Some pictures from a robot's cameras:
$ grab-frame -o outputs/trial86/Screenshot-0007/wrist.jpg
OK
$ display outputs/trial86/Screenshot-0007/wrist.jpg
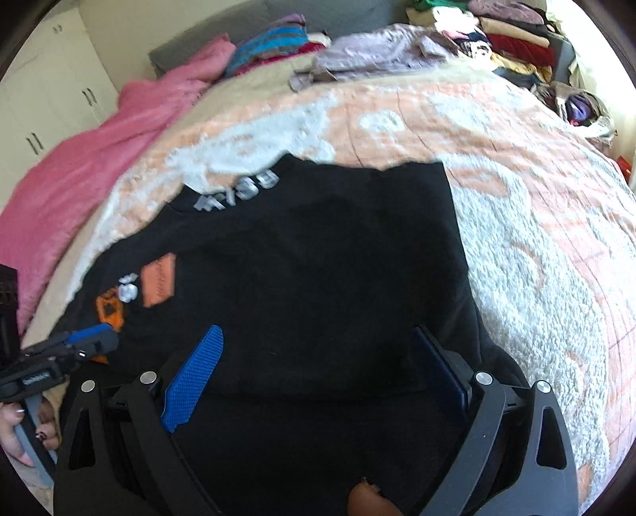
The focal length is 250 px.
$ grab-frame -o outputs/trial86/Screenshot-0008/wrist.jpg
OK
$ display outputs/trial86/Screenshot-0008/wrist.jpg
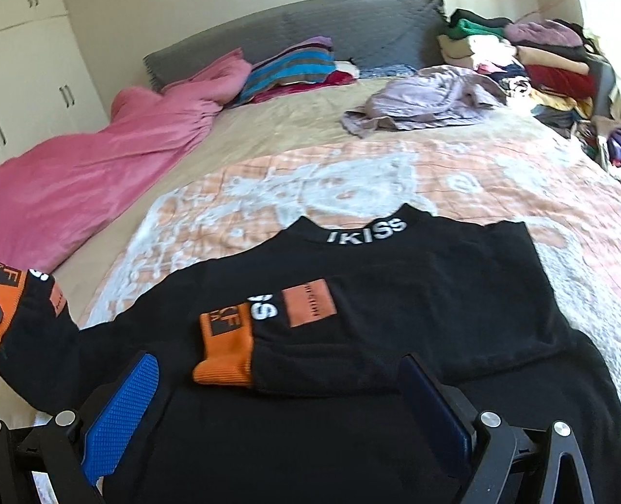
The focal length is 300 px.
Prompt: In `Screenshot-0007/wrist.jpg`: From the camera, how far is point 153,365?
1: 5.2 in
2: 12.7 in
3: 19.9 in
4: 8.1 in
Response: 1

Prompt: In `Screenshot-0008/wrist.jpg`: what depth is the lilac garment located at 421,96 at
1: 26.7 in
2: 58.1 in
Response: 1

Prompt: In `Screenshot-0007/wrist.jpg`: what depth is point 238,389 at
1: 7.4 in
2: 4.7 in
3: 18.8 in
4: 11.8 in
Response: 2

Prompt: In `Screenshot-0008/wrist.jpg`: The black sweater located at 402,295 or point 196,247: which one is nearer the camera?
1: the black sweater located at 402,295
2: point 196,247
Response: 1

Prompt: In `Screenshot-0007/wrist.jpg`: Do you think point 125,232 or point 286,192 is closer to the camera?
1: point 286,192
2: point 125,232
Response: 1

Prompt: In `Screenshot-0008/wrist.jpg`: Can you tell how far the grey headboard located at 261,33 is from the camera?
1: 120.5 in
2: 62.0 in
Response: 2

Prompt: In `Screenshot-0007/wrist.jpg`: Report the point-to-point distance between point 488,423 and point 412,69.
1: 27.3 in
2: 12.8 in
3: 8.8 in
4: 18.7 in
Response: 1

